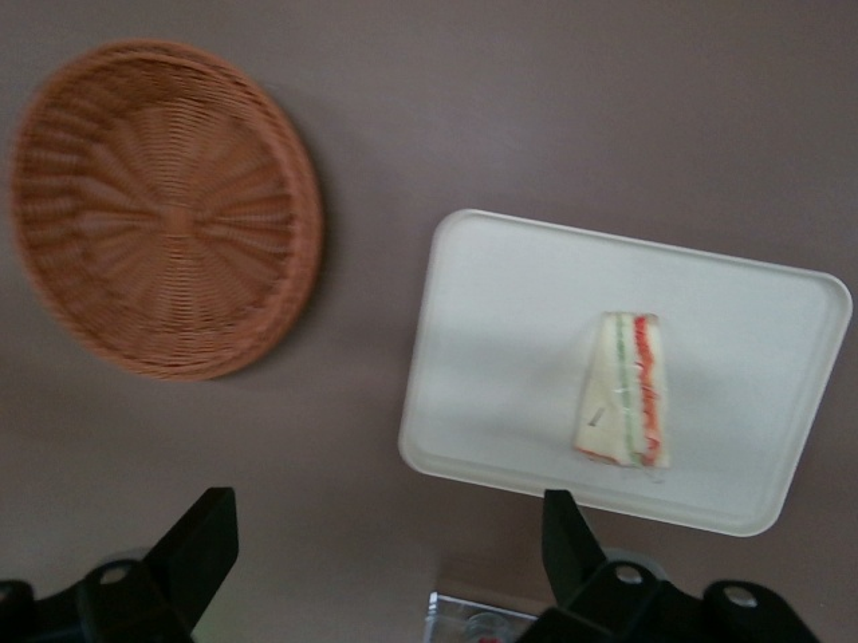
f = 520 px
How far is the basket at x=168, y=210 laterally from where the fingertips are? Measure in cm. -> Left 23.7 cm
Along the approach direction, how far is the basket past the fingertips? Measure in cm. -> 35.2 cm
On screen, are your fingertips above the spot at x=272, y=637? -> Yes
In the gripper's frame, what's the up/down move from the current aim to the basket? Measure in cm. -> Up 10.8 cm
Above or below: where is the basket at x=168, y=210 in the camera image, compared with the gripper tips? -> Above
